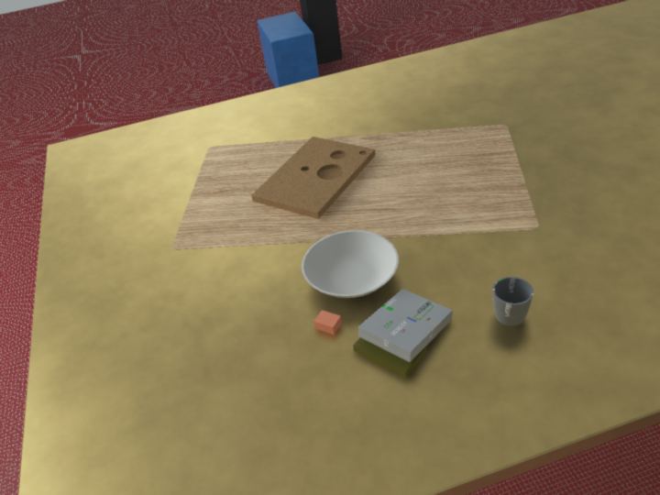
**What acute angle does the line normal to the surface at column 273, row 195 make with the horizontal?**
88°

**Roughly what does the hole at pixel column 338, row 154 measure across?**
1.2 in

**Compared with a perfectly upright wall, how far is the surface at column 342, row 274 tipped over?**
90°

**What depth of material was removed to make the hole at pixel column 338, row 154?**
0.3 in

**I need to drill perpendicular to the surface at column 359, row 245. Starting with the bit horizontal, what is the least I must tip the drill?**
49°

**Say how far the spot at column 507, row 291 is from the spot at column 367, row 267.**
8.4 in

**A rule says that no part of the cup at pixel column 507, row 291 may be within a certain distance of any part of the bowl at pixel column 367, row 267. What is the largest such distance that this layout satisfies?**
5.5 in

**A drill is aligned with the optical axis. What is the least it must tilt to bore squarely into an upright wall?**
40°

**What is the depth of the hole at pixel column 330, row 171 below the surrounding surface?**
0.3 in

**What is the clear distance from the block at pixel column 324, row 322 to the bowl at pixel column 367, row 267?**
0.9 in

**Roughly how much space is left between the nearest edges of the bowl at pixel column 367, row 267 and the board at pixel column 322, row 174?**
3.4 in

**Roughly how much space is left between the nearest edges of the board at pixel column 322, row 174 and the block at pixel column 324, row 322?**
8.9 in

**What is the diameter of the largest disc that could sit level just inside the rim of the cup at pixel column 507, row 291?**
1.9 in

